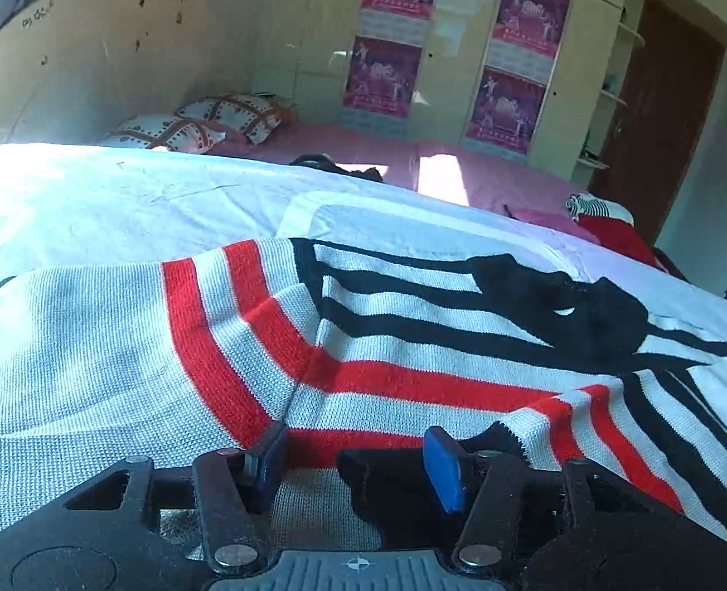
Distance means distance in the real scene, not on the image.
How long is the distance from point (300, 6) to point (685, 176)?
3.088 meters

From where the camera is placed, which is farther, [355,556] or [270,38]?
[270,38]

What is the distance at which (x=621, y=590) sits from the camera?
43 millimetres

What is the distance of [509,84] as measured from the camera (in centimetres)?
211.3

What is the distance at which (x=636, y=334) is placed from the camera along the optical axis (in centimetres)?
25.6

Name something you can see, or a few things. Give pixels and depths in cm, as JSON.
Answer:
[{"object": "striped knit sweater", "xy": [97, 351], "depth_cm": 16.4}]

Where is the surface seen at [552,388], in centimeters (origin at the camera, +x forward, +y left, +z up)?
(20.2, -10.0, -4.7)

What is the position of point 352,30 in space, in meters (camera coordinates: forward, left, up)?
(2.043, 0.060, 1.520)

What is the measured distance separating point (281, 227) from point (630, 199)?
337.2 cm

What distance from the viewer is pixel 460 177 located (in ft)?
4.478

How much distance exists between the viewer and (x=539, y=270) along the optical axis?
30.9 cm

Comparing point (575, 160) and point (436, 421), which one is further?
point (575, 160)

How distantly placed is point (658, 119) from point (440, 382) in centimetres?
341.1

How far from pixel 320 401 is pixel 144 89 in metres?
1.537

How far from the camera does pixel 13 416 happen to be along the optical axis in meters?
0.120

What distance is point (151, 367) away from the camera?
16.3cm

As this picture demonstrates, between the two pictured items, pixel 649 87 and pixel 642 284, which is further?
pixel 649 87

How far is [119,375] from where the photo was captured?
15.6cm
